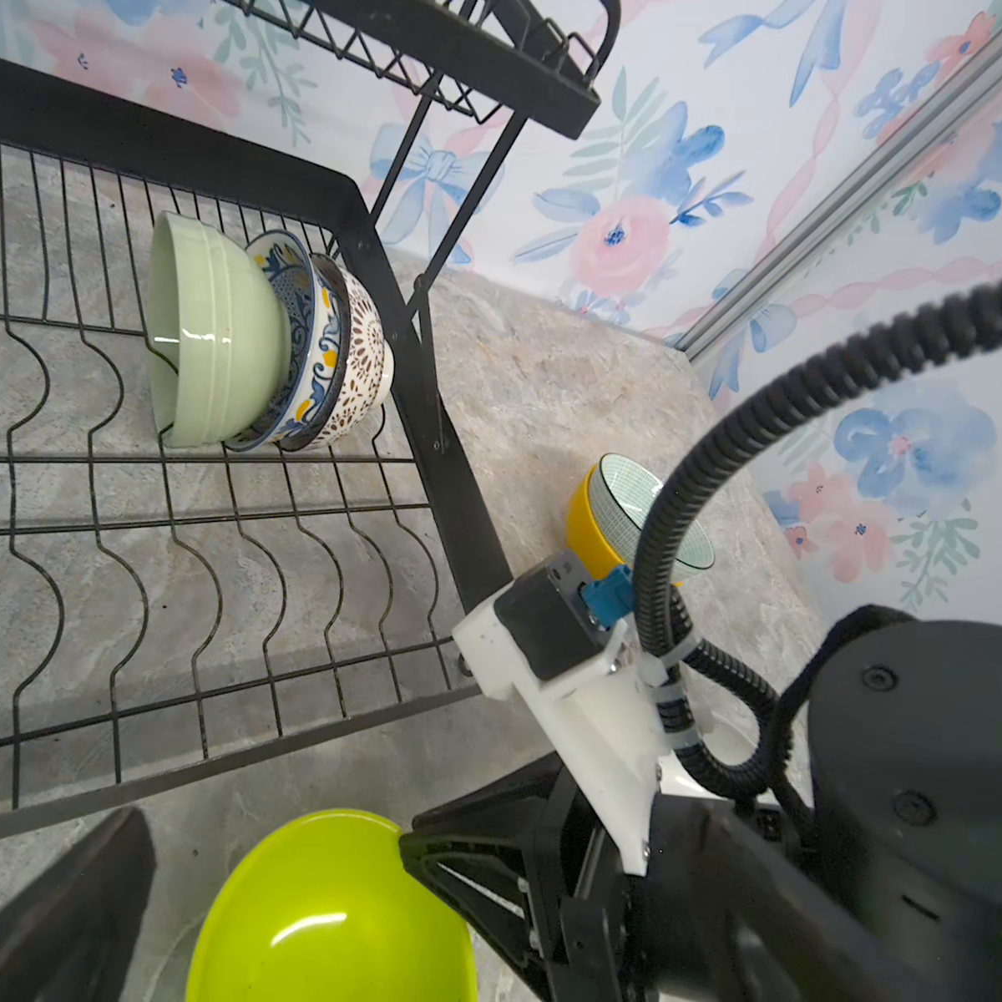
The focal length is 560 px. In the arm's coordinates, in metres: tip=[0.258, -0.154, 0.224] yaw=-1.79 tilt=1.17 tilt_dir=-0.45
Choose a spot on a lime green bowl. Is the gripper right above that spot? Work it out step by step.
Lime green bowl: pixel (321, 923)
Going straight down, the gripper lands at: (219, 897)
Offset right in the image: about 0.052 m
Offset up in the image: about -0.006 m
Image right, in the arm's axes = (cos(yaw), sin(yaw)) = (cos(-1.79), sin(-1.79)) = (-0.217, -0.976)
Image up, in the arm's axes = (-sin(yaw), cos(yaw)) = (0.976, -0.217)
Move = offset right * image right + offset up * image up = 0.052 * (-0.217, -0.976) + (-0.006) * (0.976, -0.217) = (-0.017, -0.049) m
New position = tip + move = (0.258, -0.154) + (-0.017, -0.049) = (0.241, -0.203) m
Length of the move = sqrt((-0.017)^2 + (-0.049)^2) = 0.052 m
Lined up (within 0.02 m)? 0.052 >= 0.02, so no
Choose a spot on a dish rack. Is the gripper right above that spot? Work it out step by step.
Dish rack: pixel (148, 617)
Going straight down, the gripper lands at: (219, 897)
Offset right in the image: about -0.052 m
Offset up in the image: about 0.113 m
Image right, in the arm's axes = (cos(yaw), sin(yaw)) = (cos(-1.79), sin(-1.79)) = (-0.217, -0.976)
Image up, in the arm's axes = (-sin(yaw), cos(yaw)) = (0.976, -0.217)
Move = offset right * image right + offset up * image up = -0.052 * (-0.217, -0.976) + 0.113 * (0.976, -0.217) = (0.122, 0.026) m
New position = tip + move = (0.258, -0.154) + (0.122, 0.026) = (0.380, -0.128) m
Length of the move = sqrt(0.122^2 + 0.026^2) = 0.125 m
Lined up (within 0.02 m)? 0.125 >= 0.02, so no
